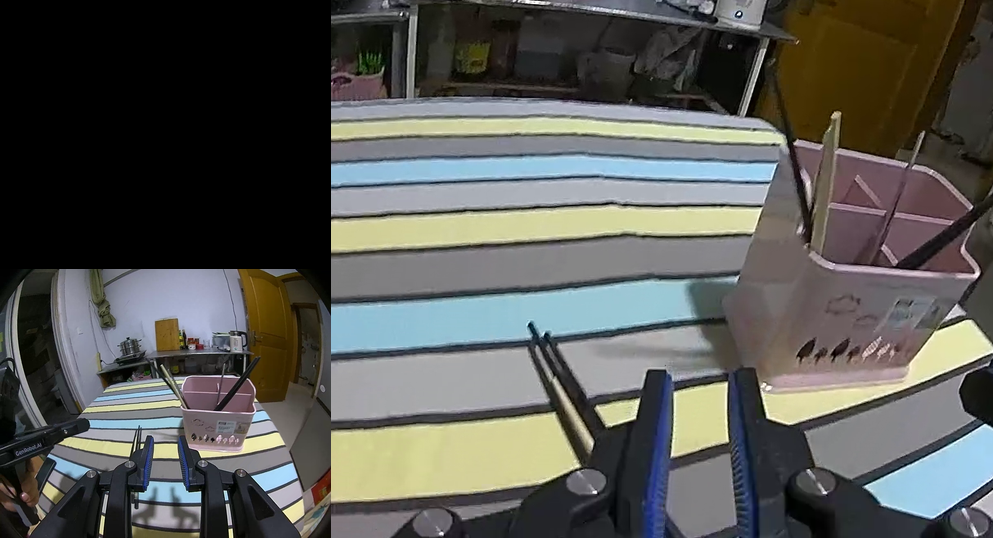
Along the viewing direction, how far away is the metal counter seen at (574, 7) (millimetres)? Use a full sentence.
=> Looking through the camera, the metal counter seen at (574, 7) is about 1109 mm away.
does the striped table seen at (378, 265) sit further than 200 mm away from the lens
=> yes
Of the spot at (474, 365) and the spot at (876, 121), which sits deeper in the scene? Use a full sentence.
=> Comparing how far the spot at (474, 365) and the spot at (876, 121) are from the camera, the farther is the spot at (876, 121).
Camera-to-pink divided utensil holder seen at (856, 298) range (millimetres)? Use a full sentence.
=> The depth of the pink divided utensil holder seen at (856, 298) is 287 mm.
Give an estimate of the distance between the pink divided utensil holder seen at (856, 298) and the spot at (876, 121). [millimetres] Use a full sentence.
=> The pink divided utensil holder seen at (856, 298) and the spot at (876, 121) sit about 1851 mm from each other.
Guess how far the spot at (692, 395) is from the lens. [millimetres] Use a full sentence.
=> The image puts the spot at (692, 395) at a depth of 314 mm.
Give the depth of the spot at (938, 92) relative to the camera. [millimetres] Use a full sentence.
=> In this image, the depth of the spot at (938, 92) is roughly 2872 mm.
Can you tell how far the spot at (566, 431) is from the camera (millimetres)? Use a full sentence.
=> The range from the camera to the spot at (566, 431) is 275 mm.
